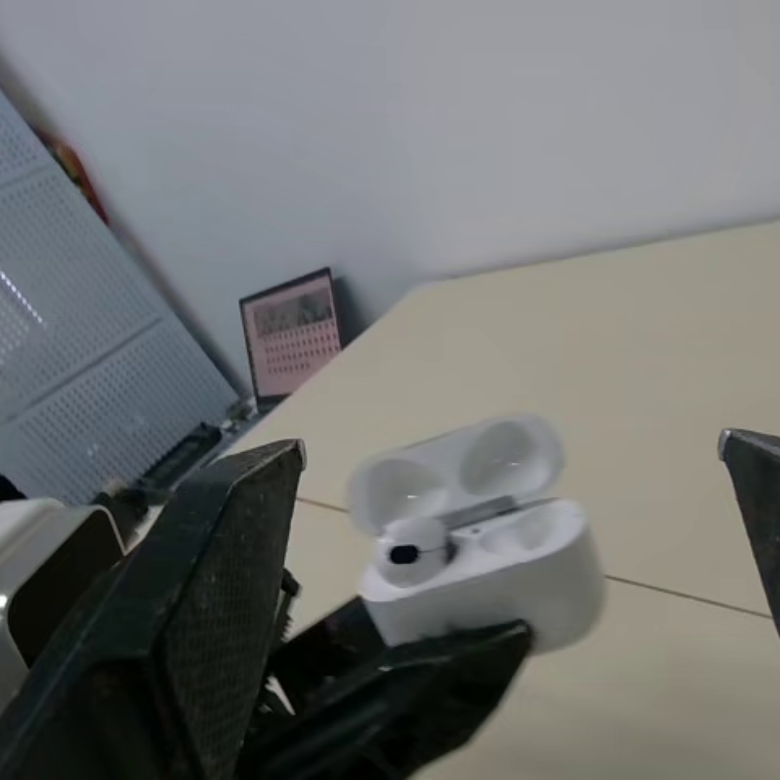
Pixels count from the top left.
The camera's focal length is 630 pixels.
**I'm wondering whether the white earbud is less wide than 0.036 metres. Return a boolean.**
true

